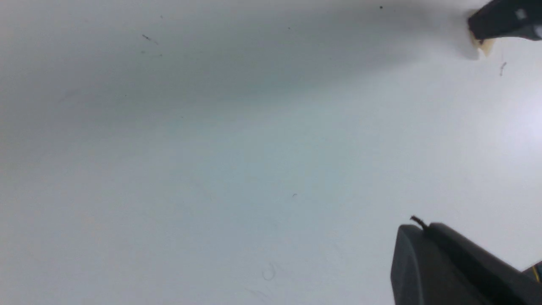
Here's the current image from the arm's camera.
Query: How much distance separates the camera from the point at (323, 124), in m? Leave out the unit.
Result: 0.337
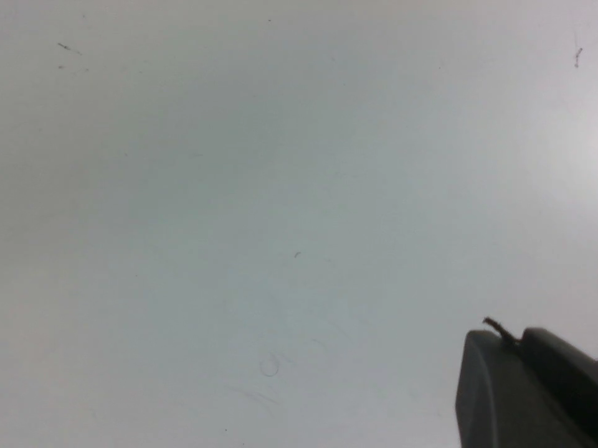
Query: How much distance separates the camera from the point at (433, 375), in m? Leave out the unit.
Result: 0.325
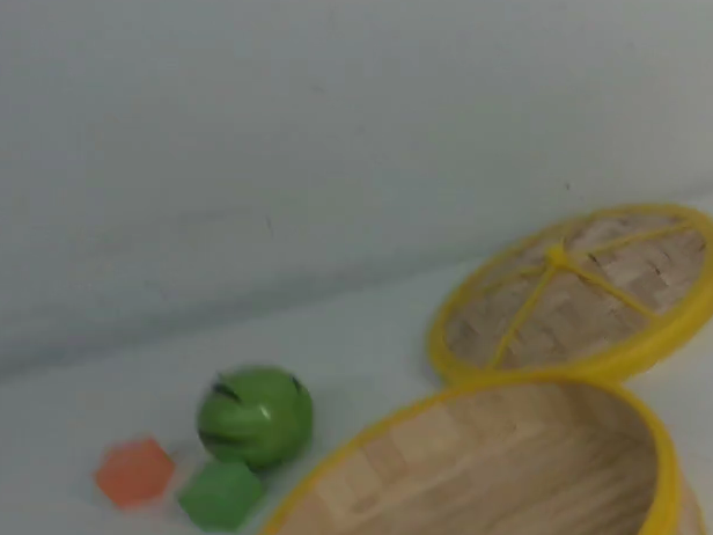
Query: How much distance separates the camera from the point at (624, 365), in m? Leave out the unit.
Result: 0.634
